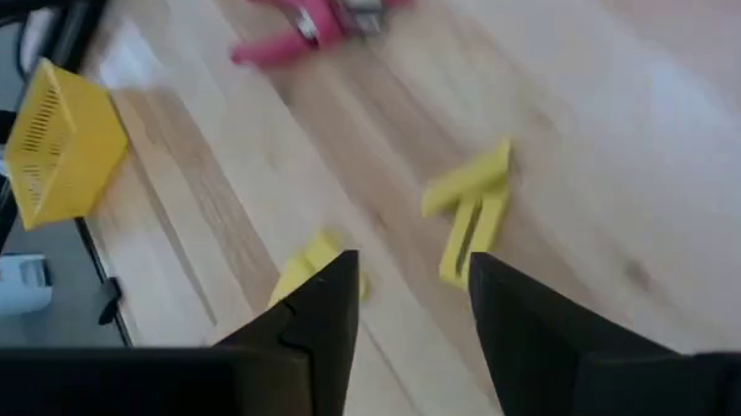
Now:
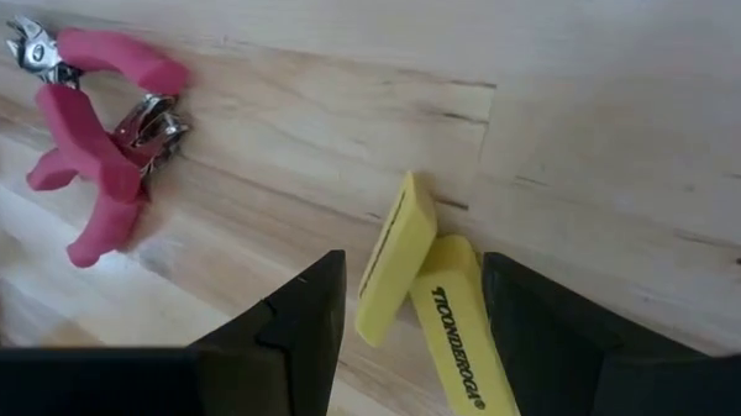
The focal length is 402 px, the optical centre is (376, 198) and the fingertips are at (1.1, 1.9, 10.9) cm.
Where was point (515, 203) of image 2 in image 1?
[549, 187]
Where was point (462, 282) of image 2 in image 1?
[497, 205]
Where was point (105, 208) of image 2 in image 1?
[289, 39]
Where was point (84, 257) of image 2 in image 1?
[237, 56]
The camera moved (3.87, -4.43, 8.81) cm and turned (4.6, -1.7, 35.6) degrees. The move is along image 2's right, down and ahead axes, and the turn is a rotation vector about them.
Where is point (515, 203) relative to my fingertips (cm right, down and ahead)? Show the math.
Same point in image 1: (549, 187)
Lens distortion: small
Without the rotation = (549, 187) rotated by (-4.6, 1.7, -35.6) degrees = (532, 115)
Shift in y = 115 - 203 = -88 px
Pixels from centre = 115 - 198 = -83 px
Depth = (focal length · move down - pixels from centre · move ahead) / shift = (402 · (-4.43) - (-83) · 8.81) / (-88) = (-1780.86 - (-731.23)) / (-88) = -1049.63 / (-88) = 11.9 cm
Right of the camera = (x - centre x) · depth / focal length = (515 - 376) · 11.9 / 402 = 4.1 cm
Down from the camera = (y - centre y) · depth / focal length = (203 - 198) · 11.9 / 402 = 0.1 cm
From the fingertips = (right, down, depth) - fingertips = (4.1, 0.1, 11.9) - (1.1, 1.9, 10.9) = (3.0, -1.8, 1.0) cm
Would closing now pinch that exact spot? no
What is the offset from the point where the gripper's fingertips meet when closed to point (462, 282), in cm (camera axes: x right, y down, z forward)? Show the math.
Same point in image 1: (497, 205)
Lens distortion: small
Without the rotation = (497, 205) rotated by (-4.6, 1.7, -35.6) degrees = (500, 160)
Shift in y = 160 - 282 = -122 px
Pixels from centre = 160 - 198 = -38 px
Depth = (focal length · move down - pixels from centre · move ahead) / shift = (402 · (-4.43) - (-38) · 8.81) / (-122) = (-1780.86 - (-334.78)) / (-122) = -1446.08 / (-122) = 11.9 cm
Right of the camera = (x - centre x) · depth / focal length = (462 - 376) · 11.9 / 402 = 2.5 cm
Down from the camera = (y - centre y) · depth / focal length = (282 - 198) · 11.9 / 402 = 2.5 cm
From the fingertips = (right, down, depth) - fingertips = (2.5, 2.5, 11.9) - (1.1, 1.9, 10.9) = (1.4, 0.6, 1.0) cm
Would closing now pinch that exact spot? maybe
